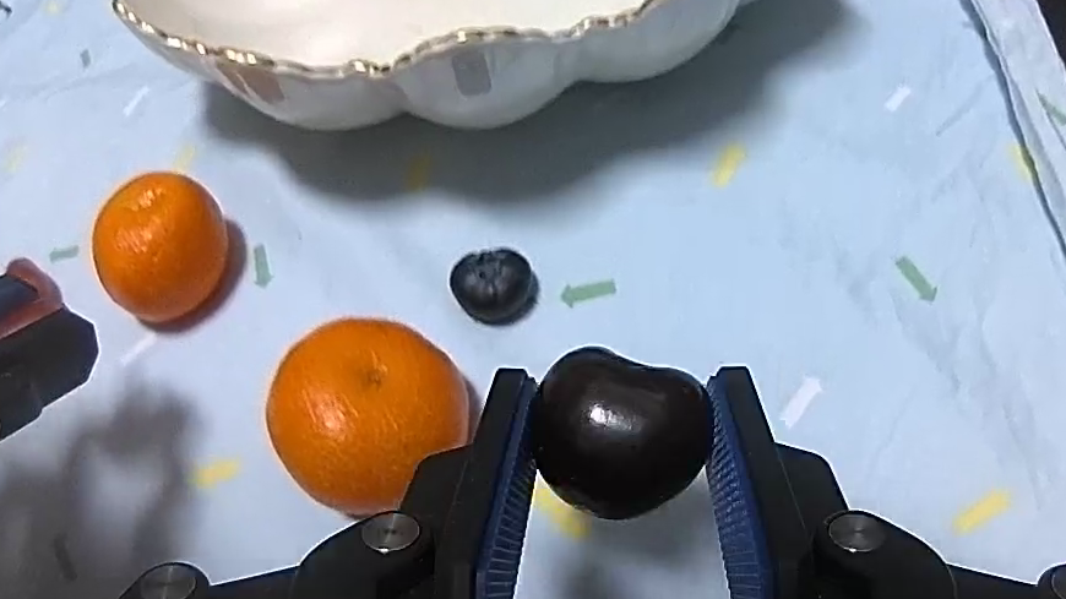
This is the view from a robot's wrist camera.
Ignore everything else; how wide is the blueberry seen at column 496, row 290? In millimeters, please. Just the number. 22
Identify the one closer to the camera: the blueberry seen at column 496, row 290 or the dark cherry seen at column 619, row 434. dark cherry
